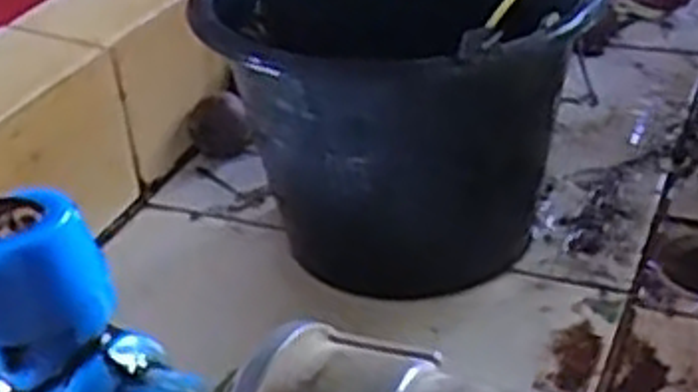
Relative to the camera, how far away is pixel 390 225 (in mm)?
746

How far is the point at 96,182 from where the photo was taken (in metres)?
0.871

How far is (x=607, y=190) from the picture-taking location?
0.882m

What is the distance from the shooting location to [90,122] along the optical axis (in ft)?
2.780

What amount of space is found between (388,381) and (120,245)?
0.741 meters

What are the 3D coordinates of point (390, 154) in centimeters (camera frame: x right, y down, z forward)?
(2.7, -2.7, 70.1)

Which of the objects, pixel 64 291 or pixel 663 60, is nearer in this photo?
pixel 64 291

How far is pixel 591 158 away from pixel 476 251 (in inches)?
7.80

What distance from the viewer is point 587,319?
0.756m

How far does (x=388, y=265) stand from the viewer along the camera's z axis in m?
0.775

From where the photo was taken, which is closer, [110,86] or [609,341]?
[609,341]

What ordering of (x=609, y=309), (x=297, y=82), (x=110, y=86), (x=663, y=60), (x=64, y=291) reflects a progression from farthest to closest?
(x=663, y=60), (x=110, y=86), (x=609, y=309), (x=297, y=82), (x=64, y=291)

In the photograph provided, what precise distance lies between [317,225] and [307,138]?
8.0 centimetres

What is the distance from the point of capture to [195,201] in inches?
36.01

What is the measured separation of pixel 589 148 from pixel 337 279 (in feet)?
0.916

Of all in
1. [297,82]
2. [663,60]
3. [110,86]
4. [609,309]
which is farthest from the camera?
[663,60]

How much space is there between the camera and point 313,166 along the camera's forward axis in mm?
729

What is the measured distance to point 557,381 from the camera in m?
0.709

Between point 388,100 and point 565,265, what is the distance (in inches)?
8.56

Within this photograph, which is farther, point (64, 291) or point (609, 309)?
point (609, 309)

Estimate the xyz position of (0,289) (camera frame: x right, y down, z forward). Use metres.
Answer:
(-0.054, 0.015, 0.178)

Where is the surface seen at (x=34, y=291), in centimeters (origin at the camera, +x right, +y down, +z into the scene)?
(-5.0, 1.5, 17.9)

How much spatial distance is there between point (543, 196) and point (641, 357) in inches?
7.97
